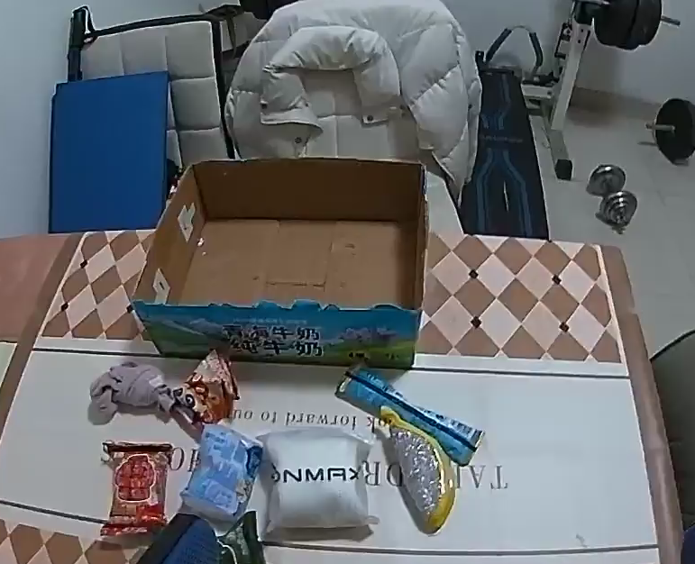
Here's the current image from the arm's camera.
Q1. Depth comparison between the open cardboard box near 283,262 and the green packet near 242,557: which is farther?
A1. the open cardboard box

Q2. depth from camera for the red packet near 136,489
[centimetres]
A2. 53.5 cm

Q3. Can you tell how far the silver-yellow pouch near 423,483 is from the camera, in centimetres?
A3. 53.0 cm

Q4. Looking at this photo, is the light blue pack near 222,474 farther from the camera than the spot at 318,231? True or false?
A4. false

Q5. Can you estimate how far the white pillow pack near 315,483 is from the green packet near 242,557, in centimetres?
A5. 10.5 cm

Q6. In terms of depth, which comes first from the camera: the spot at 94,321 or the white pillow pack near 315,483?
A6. the white pillow pack near 315,483

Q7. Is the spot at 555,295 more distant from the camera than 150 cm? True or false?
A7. false

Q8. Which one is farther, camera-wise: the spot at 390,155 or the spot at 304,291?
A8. the spot at 390,155

